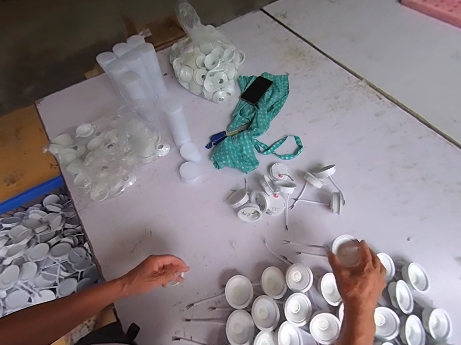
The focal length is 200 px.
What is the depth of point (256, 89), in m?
0.858
